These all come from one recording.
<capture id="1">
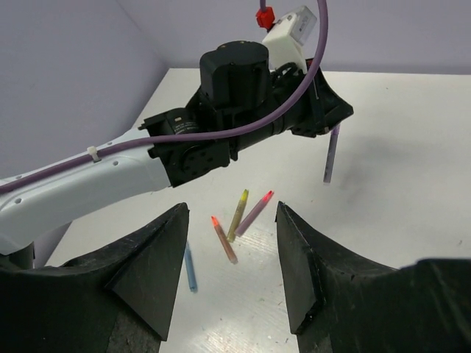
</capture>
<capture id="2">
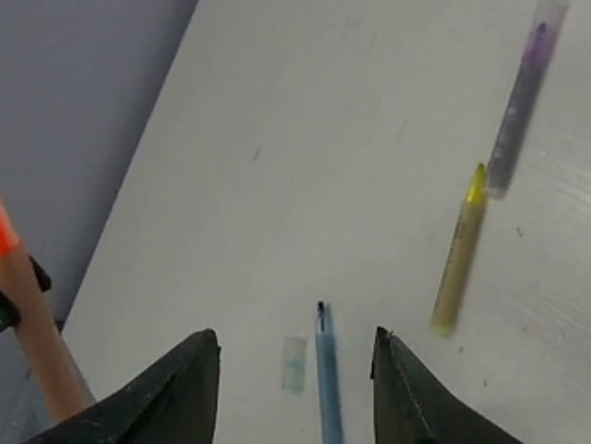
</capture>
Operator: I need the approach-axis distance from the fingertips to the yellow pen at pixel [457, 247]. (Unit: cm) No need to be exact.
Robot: roughly 20 centimeters
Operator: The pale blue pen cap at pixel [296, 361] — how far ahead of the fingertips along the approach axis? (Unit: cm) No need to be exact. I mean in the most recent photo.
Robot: roughly 20 centimeters
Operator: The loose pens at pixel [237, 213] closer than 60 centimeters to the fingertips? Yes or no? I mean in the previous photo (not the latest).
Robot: yes
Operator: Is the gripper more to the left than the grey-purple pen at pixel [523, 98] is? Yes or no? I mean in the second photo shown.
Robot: yes
